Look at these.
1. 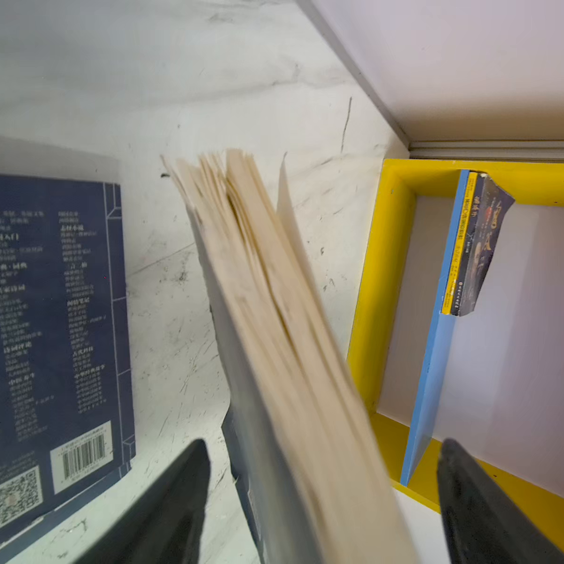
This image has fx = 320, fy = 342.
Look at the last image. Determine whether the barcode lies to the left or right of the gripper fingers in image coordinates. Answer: Left
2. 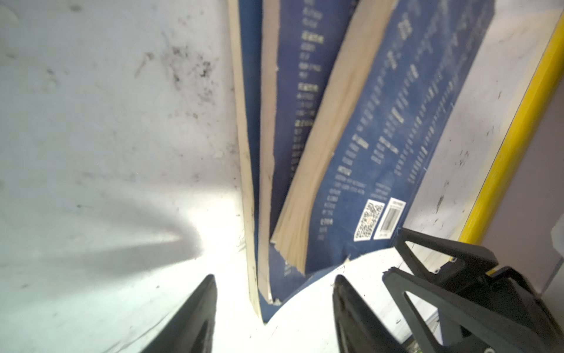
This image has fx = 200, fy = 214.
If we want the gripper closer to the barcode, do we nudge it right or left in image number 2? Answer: Right
